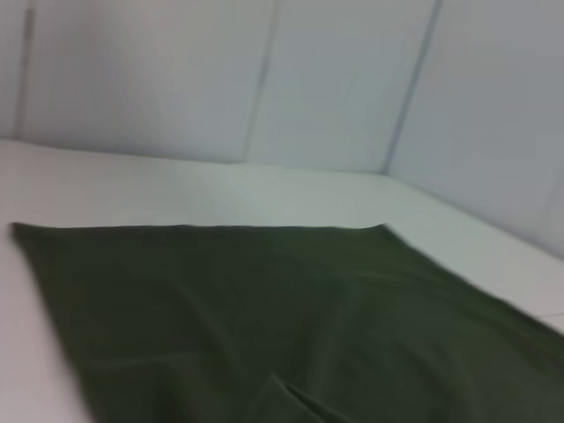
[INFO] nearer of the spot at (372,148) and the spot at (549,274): the spot at (549,274)
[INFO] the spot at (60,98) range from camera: 83.3 cm
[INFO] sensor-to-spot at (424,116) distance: 117.2 cm
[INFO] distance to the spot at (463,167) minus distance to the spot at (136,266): 56.5 cm
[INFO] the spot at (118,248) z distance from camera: 55.5 cm
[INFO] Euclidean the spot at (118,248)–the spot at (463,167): 77.3 cm
